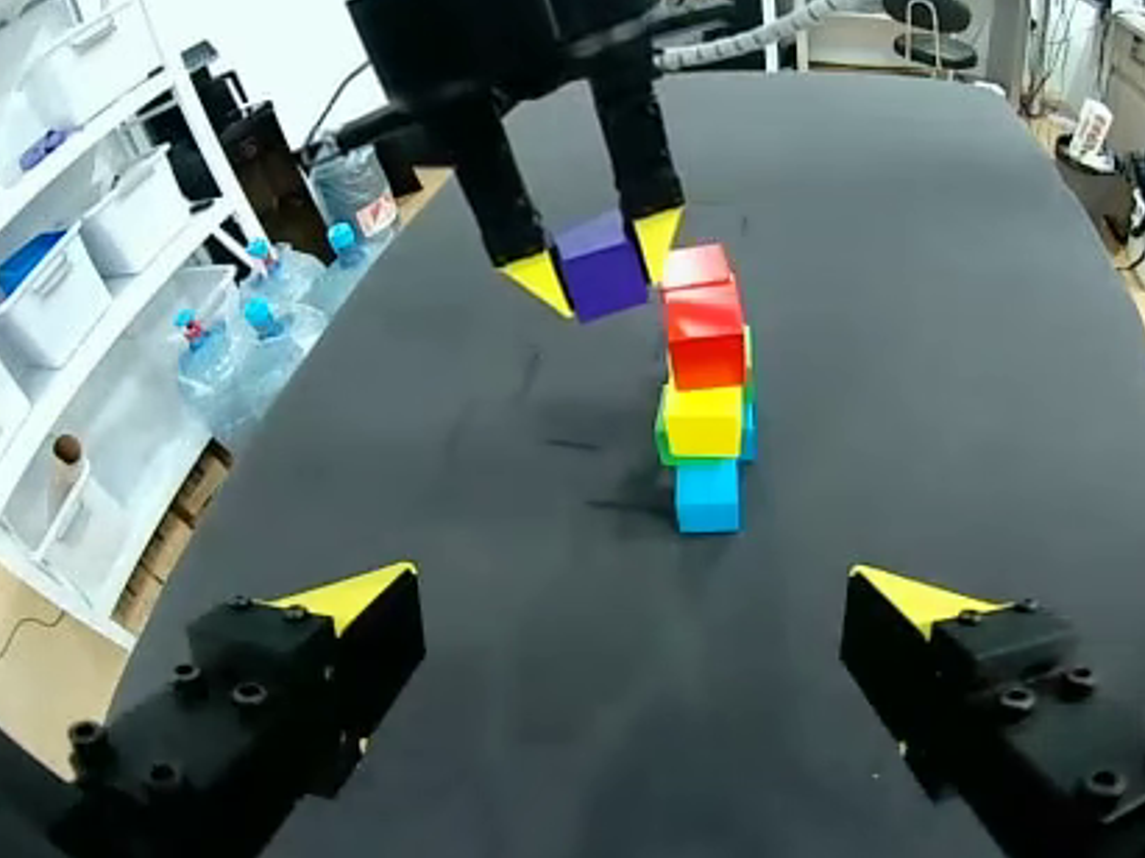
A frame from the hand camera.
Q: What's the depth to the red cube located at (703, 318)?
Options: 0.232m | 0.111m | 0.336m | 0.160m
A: 0.232m
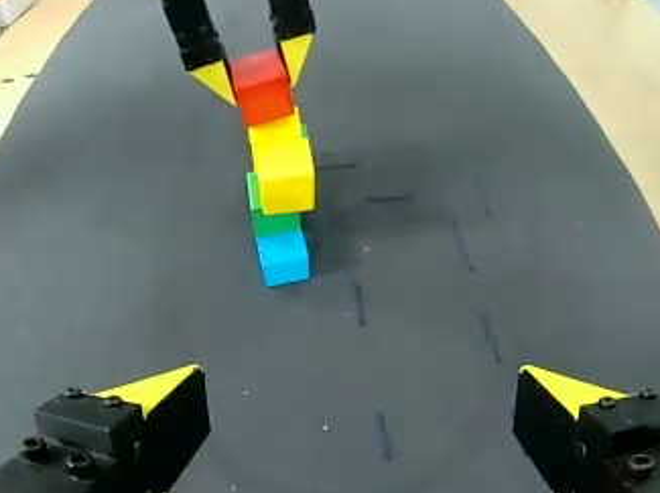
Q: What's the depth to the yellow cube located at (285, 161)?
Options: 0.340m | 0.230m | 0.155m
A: 0.230m
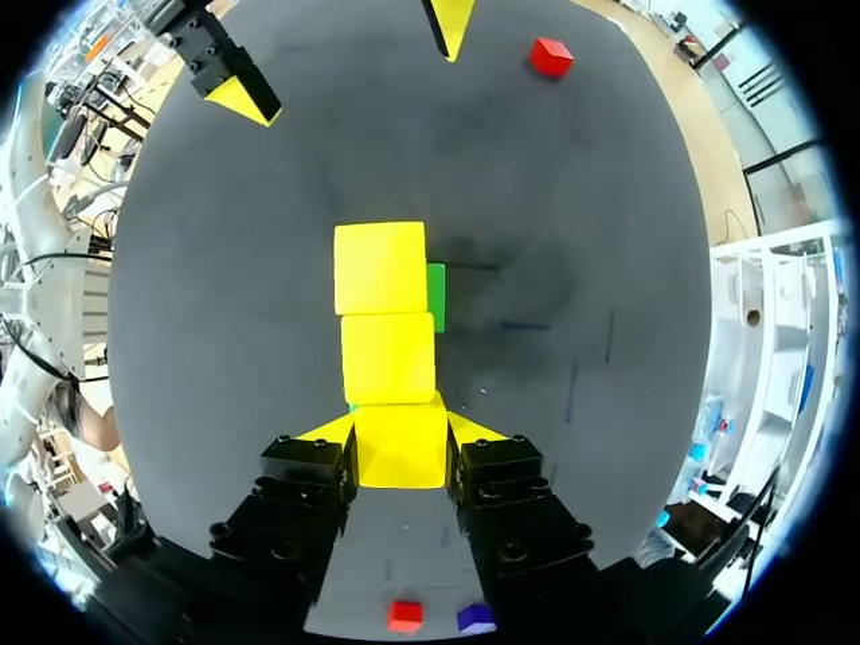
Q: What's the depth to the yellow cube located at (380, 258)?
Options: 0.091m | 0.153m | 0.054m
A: 0.091m
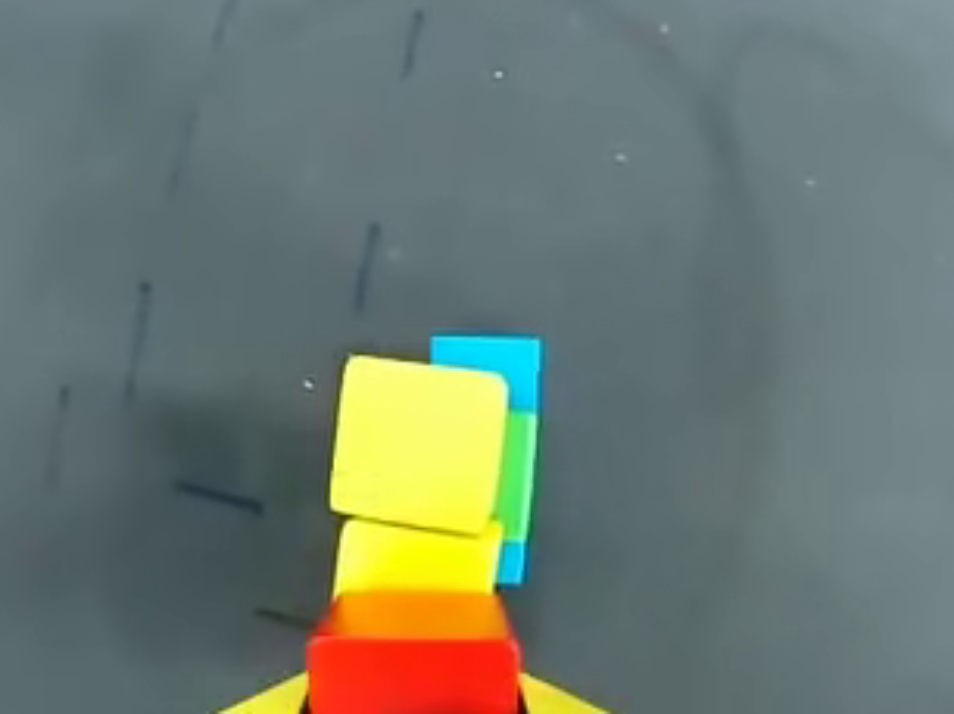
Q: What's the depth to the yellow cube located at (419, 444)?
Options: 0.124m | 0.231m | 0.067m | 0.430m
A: 0.124m
